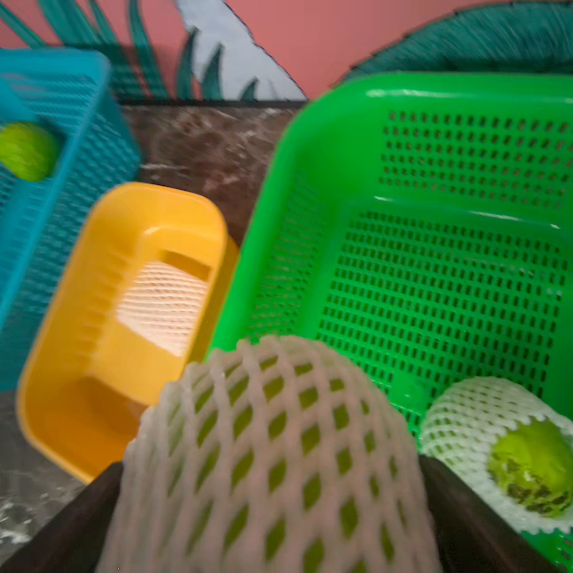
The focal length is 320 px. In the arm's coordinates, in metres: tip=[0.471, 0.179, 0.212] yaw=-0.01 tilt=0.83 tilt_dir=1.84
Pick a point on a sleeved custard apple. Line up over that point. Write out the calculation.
Sleeved custard apple: pixel (261, 397)
Going straight down, the gripper lands at: (271, 477)
Offset right in the picture ≈ 0.007 m, after correcting for the viewing angle (in raw pixels, the point is left of the landing spot)
Offset up in the picture ≈ 0.020 m
Picture right, in the arm's axes = (cos(yaw), sin(yaw)) = (cos(-0.01), sin(-0.01)) = (1.000, -0.010)
Picture up, in the arm's axes = (-sin(yaw), cos(yaw)) = (0.010, 1.000)
Move = offset right × picture right + offset up × picture up = 0.007 × (1.000, -0.010) + 0.020 × (0.010, 1.000) = (0.007, 0.020) m
Goal = tip + move = (0.471, 0.179) + (0.007, 0.020) = (0.478, 0.199) m
Distance to move = √(0.007² + 0.020²) = 0.021 m
Lined up before the move (within 0.02 m)? 0.021 ≥ 0.02, so no
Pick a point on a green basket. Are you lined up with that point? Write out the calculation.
Green basket: pixel (510, 89)
Going straight down, the gripper lands at: (271, 477)
Offset right in the picture ≈ 0.124 m
Offset up in the picture ≈ 0.189 m
Picture right, in the arm's axes = (cos(yaw), sin(yaw)) = (cos(-0.01), sin(-0.01)) = (1.000, -0.010)
Picture up, in the arm's axes = (-sin(yaw), cos(yaw)) = (0.010, 1.000)
Move = offset right × picture right + offset up × picture up = 0.124 × (1.000, -0.010) + 0.189 × (0.010, 1.000) = (0.126, 0.188) m
Goal = tip + move = (0.471, 0.179) + (0.126, 0.188) = (0.597, 0.367) m
Distance to move = √(0.126² + 0.188²) = 0.226 m
Lined up (within 0.02 m)? 0.226 ≥ 0.02, so no
